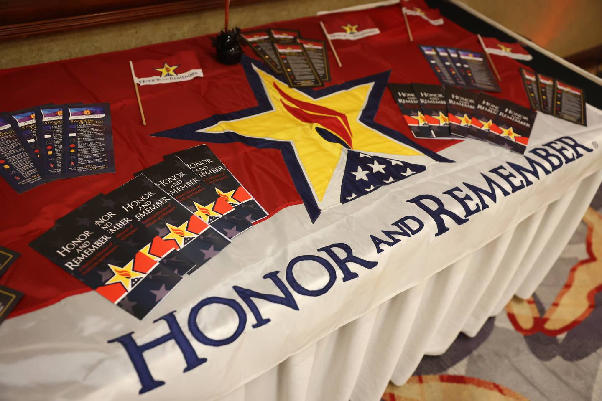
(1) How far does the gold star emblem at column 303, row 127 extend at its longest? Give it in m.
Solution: 0.505 metres
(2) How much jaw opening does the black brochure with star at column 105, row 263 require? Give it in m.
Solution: 0.093 metres
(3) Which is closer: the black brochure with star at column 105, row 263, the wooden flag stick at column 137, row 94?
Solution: the black brochure with star
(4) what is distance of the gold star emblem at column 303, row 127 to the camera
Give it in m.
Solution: 1.422 metres
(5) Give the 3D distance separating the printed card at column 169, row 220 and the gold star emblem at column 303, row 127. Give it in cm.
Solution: 42.3 centimetres
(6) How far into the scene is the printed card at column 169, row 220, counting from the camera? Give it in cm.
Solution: 113.7 centimetres
